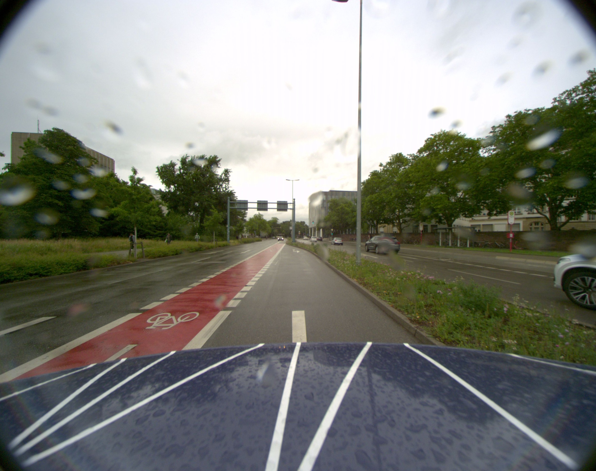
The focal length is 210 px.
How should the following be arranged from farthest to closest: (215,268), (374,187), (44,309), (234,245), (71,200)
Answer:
(374,187) > (234,245) > (71,200) > (215,268) > (44,309)

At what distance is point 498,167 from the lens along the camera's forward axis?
911 inches

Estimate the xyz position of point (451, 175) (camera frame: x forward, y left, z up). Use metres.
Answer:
(34.32, -24.98, 10.27)

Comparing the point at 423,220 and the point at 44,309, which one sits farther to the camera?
the point at 423,220

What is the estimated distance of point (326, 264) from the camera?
11239 mm

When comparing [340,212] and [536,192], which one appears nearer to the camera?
[536,192]

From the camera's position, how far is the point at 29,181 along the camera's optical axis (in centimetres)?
1760

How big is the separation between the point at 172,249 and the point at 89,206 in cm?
1079

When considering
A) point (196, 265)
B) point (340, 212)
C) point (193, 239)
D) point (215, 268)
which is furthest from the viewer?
point (340, 212)

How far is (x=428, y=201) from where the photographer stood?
2896cm

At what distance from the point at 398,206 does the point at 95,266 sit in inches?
1439

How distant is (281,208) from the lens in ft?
115

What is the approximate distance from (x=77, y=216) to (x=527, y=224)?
7676 cm

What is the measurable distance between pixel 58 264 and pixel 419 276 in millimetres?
14144

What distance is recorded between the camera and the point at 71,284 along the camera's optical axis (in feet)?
29.7

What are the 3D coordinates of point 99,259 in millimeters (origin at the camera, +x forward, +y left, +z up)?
(10534, 10028, -1091)

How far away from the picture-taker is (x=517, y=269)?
11.3 m

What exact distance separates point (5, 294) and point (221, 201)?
40.1m

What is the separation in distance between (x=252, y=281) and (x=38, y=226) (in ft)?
75.9

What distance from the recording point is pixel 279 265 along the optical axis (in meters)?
12.2

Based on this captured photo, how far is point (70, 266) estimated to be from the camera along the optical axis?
899 centimetres

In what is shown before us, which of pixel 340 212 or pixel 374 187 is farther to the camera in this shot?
pixel 340 212

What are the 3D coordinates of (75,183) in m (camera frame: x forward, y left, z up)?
(19.13, 20.43, 4.95)
